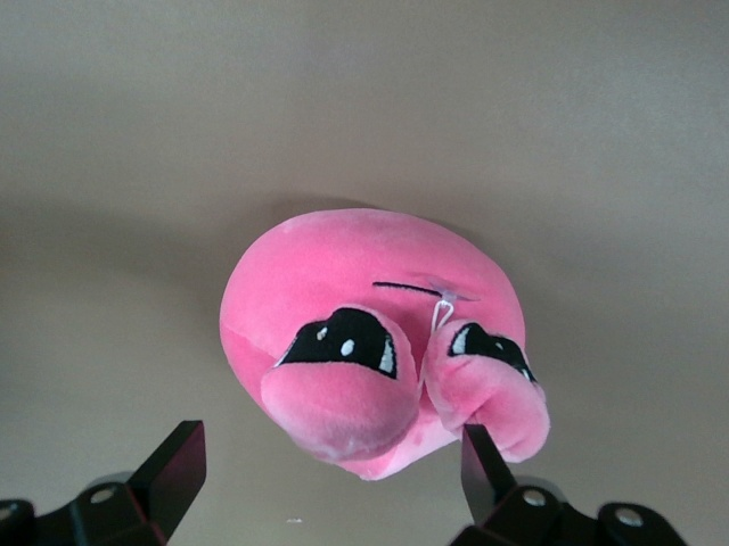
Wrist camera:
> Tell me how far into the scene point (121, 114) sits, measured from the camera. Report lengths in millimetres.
288
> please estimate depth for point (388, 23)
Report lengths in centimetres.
26.9
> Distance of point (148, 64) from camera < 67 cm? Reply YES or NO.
YES
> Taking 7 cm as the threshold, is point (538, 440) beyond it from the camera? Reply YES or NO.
YES
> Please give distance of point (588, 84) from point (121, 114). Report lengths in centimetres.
30.5
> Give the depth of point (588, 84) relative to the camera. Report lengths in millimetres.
282
